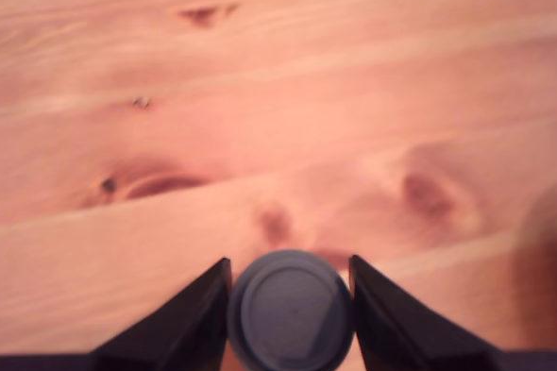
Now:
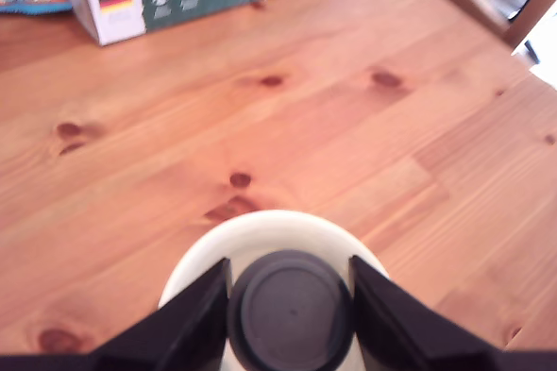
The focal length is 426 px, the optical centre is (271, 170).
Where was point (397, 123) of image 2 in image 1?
out of view
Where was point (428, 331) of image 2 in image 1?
on the gripper
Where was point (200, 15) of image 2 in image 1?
out of view
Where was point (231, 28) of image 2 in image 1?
out of view
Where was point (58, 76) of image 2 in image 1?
out of view
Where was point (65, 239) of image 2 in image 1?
[438, 80]
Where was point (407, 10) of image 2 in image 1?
out of view
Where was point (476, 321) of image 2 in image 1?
out of view
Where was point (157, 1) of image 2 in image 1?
out of view
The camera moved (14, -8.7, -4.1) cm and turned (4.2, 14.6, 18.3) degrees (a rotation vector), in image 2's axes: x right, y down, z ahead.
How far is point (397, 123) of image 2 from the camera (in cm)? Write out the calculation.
In image 1: out of view, so can't triangulate
Estimated depth ~ 37.4 cm
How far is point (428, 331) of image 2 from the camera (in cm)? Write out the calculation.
In image 1: it moves with the camera, so can't triangulate
Estimated depth ~ 8.5 cm
